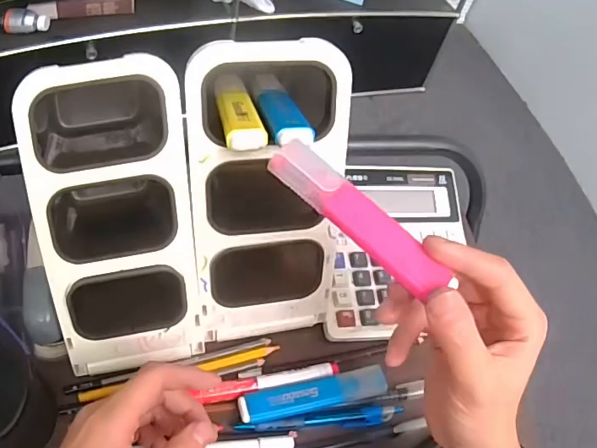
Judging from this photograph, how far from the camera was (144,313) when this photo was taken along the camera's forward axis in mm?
359

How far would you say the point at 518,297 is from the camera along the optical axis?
273 millimetres

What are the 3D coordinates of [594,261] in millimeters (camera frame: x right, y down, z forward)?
(1016, 116, 1571)

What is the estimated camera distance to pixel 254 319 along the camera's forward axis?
1.337ft

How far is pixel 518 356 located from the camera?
0.275 meters

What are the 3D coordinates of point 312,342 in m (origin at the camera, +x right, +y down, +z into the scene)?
(0.013, 0.100, 0.437)

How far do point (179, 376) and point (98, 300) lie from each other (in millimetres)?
84

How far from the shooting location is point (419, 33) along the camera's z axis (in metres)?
1.555

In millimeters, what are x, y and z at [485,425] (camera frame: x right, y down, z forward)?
(111, 114, 271)

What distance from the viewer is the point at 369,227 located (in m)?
0.269

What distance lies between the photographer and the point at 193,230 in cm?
35.3

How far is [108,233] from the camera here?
13.64 inches

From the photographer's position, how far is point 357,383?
0.403 m
